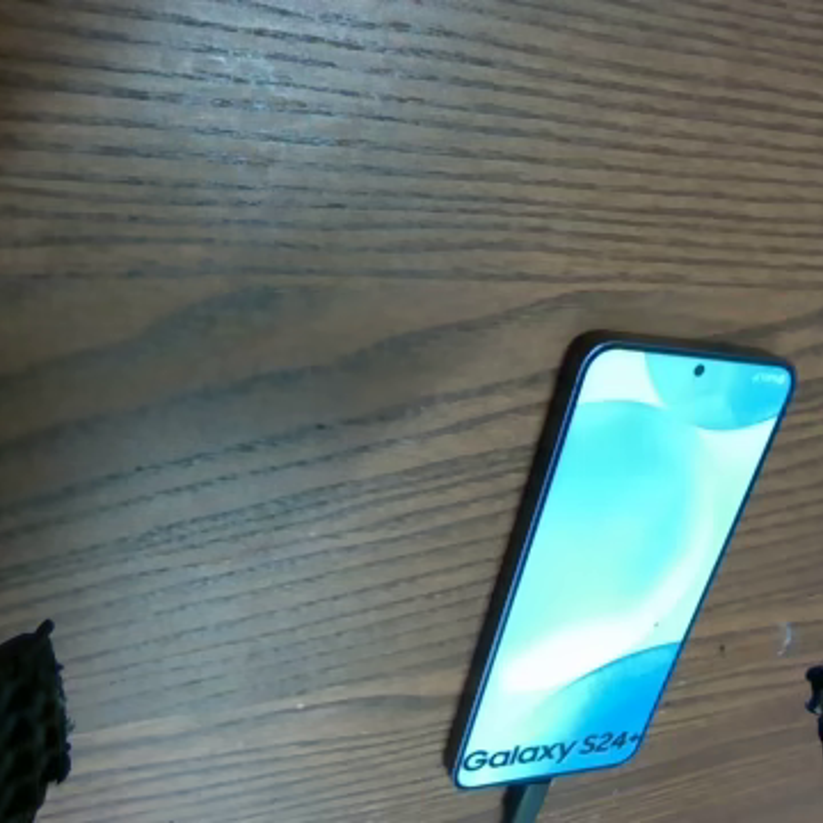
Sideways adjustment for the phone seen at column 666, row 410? right: 0.067m
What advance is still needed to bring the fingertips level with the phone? approx. 0.113m
